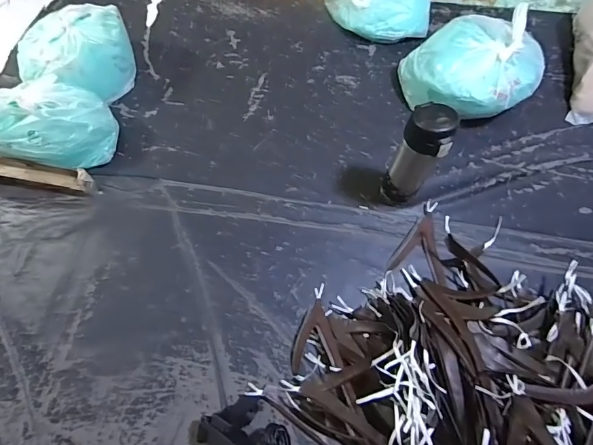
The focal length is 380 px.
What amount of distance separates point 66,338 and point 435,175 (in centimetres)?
74.6

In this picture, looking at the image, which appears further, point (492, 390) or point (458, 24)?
point (458, 24)

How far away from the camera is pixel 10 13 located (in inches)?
40.23

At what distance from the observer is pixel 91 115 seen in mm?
716

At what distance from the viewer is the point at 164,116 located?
2.732 ft

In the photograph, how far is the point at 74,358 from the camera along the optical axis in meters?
0.633

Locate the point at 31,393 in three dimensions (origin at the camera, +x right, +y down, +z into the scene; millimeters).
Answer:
(-437, 282, 608)

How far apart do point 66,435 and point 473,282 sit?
693mm

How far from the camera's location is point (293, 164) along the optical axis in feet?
2.540

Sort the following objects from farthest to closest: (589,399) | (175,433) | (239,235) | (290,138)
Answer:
1. (290,138)
2. (239,235)
3. (175,433)
4. (589,399)

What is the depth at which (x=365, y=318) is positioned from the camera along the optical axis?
633 mm

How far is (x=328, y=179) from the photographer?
76.0 centimetres

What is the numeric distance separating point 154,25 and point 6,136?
476mm

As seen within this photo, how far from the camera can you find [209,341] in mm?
649

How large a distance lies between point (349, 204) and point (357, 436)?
38.1 centimetres

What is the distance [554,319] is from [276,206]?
474mm

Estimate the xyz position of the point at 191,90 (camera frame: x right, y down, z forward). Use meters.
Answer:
(-0.243, -0.307, 0.861)

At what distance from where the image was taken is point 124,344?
0.637 meters

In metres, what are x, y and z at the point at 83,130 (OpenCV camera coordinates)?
(-0.417, -0.180, 0.713)

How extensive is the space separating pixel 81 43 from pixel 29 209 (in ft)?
1.137

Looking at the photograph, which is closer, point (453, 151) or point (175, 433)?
point (175, 433)

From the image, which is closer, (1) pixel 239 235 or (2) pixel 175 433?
(2) pixel 175 433

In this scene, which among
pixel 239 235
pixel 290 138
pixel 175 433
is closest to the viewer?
pixel 175 433
